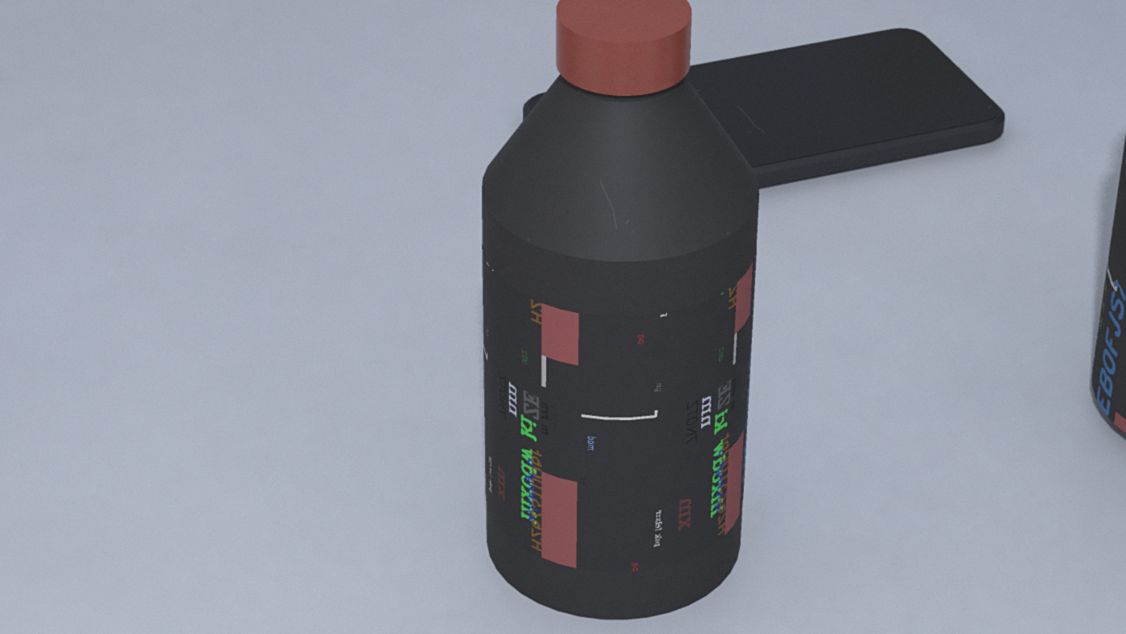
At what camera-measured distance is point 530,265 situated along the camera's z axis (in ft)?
1.96

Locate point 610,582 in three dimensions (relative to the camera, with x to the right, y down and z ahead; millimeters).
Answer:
(11, 64, 640)

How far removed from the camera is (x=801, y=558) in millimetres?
666

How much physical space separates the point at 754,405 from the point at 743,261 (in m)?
0.12

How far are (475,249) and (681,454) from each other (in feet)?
0.58

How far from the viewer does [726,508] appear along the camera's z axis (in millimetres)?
645

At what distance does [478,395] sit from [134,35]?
0.24 m

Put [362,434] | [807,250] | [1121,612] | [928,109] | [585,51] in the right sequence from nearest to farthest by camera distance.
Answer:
1. [585,51]
2. [1121,612]
3. [362,434]
4. [807,250]
5. [928,109]

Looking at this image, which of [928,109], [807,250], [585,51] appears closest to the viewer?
[585,51]

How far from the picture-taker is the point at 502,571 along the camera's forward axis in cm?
65.9

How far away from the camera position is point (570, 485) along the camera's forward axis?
2.053ft

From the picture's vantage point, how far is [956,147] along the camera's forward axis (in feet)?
2.72

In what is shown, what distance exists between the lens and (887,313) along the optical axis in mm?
756

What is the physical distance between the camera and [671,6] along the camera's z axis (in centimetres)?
59.1

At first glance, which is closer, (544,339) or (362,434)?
(544,339)

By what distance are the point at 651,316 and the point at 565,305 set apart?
1.9 cm

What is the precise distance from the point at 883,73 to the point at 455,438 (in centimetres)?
22.6

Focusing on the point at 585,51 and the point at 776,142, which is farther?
the point at 776,142

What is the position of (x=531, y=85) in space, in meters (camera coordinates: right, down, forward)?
(-0.010, -0.075, 0.864)

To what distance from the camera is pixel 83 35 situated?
0.89 m

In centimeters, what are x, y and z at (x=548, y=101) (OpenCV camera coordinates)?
(-0.3, -4.8, 60.0)

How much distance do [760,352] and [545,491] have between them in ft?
0.42

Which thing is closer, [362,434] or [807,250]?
[362,434]
